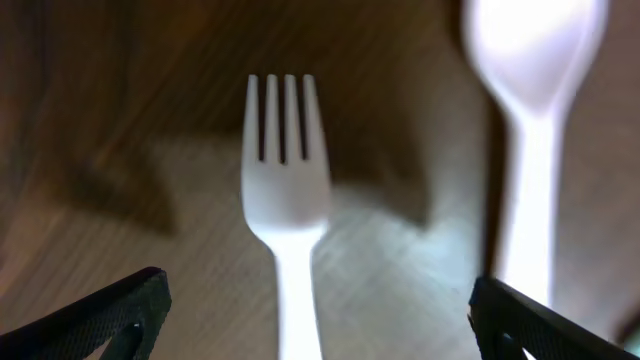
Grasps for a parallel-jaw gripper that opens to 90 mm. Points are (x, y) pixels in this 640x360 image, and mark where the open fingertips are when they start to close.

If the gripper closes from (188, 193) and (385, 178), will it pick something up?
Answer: Yes

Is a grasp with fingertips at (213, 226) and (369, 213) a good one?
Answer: Yes

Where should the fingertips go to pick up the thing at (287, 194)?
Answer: [[210, 190], [363, 176]]

